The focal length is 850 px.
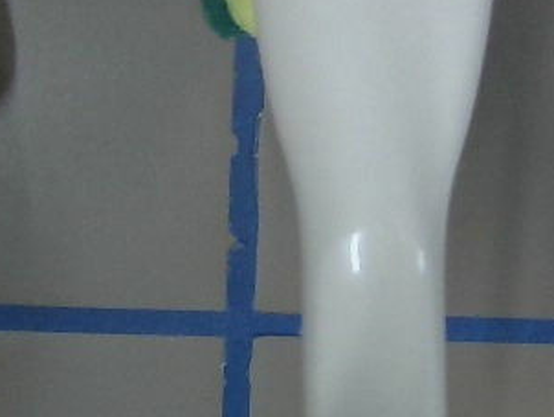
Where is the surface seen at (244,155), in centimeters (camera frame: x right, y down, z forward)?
(-1.0, -1.7, 28.0)

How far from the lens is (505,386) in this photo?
0.310 meters

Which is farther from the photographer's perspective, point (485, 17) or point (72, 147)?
point (72, 147)

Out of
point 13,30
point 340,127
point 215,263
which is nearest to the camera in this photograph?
point 340,127

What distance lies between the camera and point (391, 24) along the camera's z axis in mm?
126

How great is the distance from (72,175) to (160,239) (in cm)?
3.5

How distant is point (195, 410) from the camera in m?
0.306

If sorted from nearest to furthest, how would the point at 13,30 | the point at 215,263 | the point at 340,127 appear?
the point at 340,127 < the point at 13,30 < the point at 215,263

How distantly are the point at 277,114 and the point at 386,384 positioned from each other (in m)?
0.046

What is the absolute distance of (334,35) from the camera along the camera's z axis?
127mm

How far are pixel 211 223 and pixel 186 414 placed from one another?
74mm

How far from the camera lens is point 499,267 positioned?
0.970 feet

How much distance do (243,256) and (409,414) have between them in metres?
0.169

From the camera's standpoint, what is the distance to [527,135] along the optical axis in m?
0.282

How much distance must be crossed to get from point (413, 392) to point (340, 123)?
0.136 feet

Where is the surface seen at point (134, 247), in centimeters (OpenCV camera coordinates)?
(-4.8, 1.3, 28.7)

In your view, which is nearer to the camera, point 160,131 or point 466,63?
point 466,63

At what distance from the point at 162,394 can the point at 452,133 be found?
0.660 feet

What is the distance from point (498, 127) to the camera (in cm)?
28.1

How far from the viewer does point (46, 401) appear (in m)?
0.302

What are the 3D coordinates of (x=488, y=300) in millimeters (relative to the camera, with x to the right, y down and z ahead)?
(76, 33, 299)

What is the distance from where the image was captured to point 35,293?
0.290 meters
